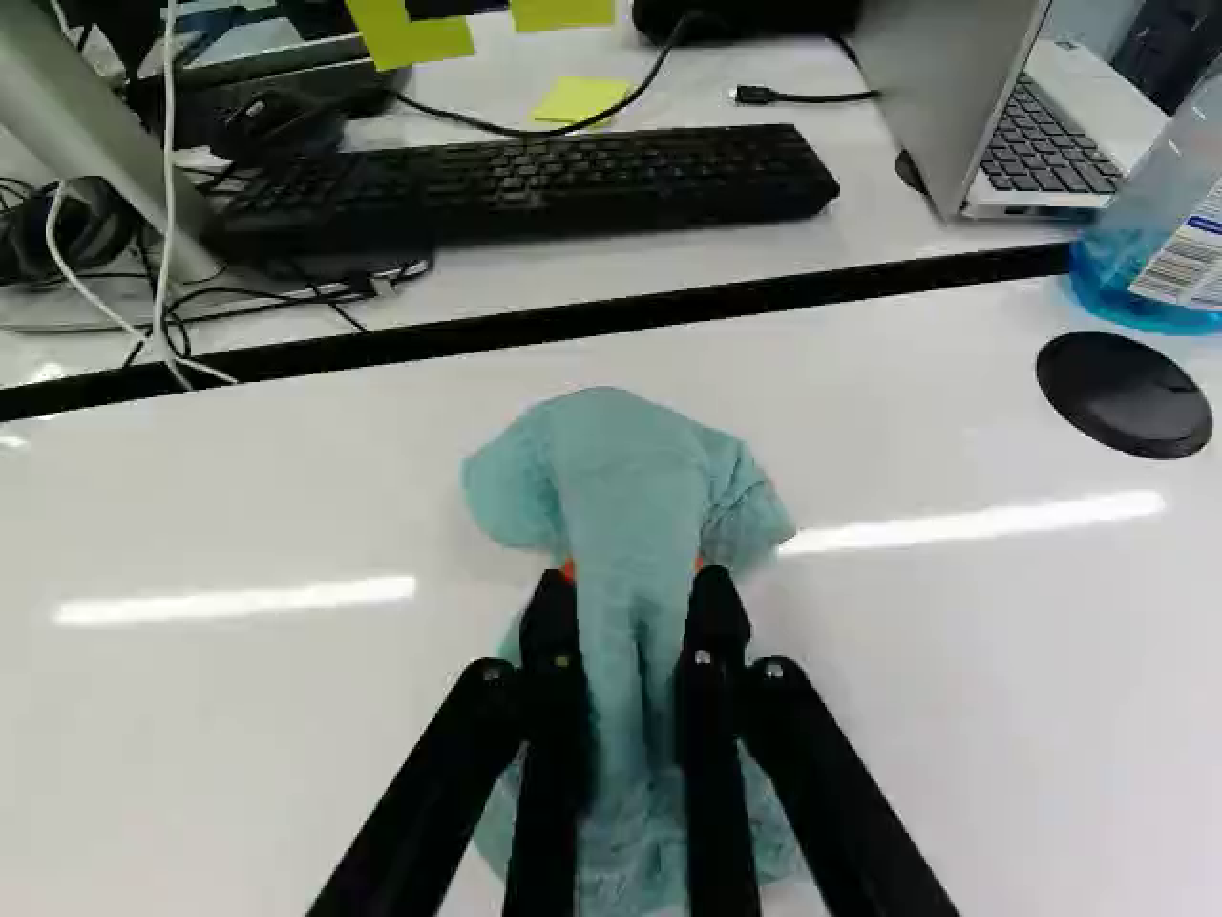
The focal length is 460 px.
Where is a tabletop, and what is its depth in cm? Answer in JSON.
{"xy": [231, 767], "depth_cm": 17.4}
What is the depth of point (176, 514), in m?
0.234
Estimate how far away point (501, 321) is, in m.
0.298
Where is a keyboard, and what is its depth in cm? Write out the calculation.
Location: (518, 188)
Edge pixels: (217, 214), (828, 168)
Size in the image = sqrt((828 - 217)**2 + (214 - 168)**2) = 613 px
Actual size ~ 43.0 cm
Distance from the camera = focal length * actual size / size in the image = 460 * 43.0 / 613 = 32.3 cm
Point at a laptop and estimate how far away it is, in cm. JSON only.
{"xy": [1041, 144], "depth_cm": 32.8}
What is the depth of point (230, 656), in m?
0.197
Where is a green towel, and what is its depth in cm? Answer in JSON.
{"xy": [640, 480], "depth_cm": 14.4}
